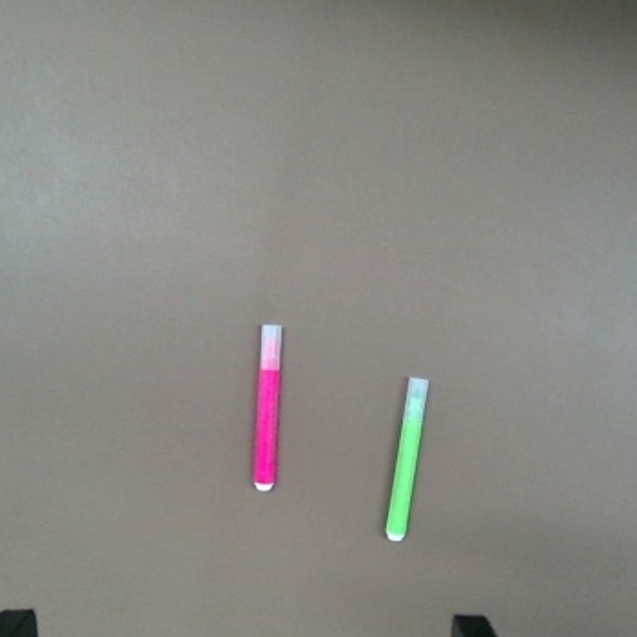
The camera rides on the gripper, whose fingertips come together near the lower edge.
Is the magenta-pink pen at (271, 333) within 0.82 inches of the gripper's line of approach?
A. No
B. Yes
A
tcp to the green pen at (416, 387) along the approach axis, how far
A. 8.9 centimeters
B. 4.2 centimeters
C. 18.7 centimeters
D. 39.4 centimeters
D
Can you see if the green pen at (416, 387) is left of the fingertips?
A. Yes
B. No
B
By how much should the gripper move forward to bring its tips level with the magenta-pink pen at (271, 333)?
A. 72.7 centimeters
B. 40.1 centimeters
B
